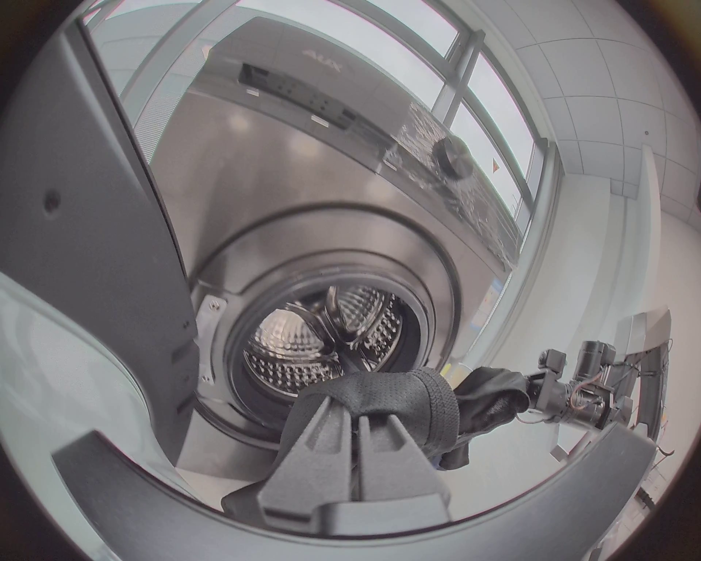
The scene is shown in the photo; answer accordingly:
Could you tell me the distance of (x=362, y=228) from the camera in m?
0.205

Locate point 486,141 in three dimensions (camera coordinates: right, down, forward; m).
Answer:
(1.062, -1.082, 1.064)

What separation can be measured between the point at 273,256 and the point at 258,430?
1.014 ft

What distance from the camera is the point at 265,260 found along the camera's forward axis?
0.182 metres

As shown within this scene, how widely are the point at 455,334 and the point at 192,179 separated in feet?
1.473

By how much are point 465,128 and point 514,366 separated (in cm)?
228.9

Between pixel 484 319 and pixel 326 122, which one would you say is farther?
pixel 484 319

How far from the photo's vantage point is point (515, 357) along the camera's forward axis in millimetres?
1547

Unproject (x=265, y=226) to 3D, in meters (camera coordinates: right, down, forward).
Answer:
(-0.081, -0.051, 0.170)

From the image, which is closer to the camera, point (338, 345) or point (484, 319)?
point (484, 319)

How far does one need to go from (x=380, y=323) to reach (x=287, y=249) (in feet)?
1.596

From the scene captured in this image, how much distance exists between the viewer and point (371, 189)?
0.186m

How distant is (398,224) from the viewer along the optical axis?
216 mm

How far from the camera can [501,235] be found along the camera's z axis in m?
0.277

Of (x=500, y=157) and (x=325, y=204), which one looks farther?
(x=500, y=157)

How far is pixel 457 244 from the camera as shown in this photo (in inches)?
9.90

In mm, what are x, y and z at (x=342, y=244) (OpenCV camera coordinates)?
(-8, -38, 206)

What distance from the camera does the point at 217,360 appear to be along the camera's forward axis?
0.194 m

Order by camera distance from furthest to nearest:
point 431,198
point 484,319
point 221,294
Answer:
1. point 484,319
2. point 431,198
3. point 221,294

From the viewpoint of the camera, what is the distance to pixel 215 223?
5.89 inches

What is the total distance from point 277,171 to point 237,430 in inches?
15.40

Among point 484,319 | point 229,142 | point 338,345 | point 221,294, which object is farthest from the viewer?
point 338,345

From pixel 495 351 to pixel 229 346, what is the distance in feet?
7.822
